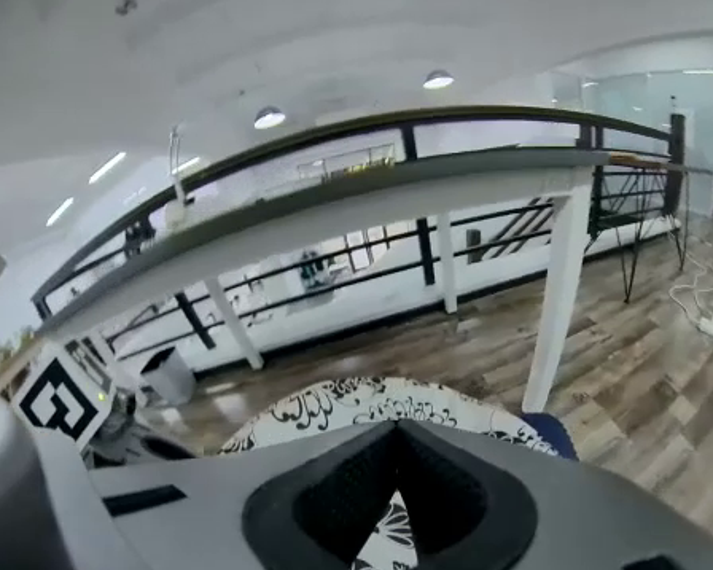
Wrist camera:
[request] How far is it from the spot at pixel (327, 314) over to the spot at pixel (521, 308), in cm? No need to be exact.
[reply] 108 centimetres
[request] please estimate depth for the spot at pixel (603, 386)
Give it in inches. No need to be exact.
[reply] 21 inches
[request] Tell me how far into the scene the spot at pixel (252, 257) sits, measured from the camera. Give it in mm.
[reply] 333 millimetres
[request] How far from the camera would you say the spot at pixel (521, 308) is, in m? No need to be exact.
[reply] 1.08 metres
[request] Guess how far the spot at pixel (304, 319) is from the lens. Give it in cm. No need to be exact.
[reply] 141 centimetres
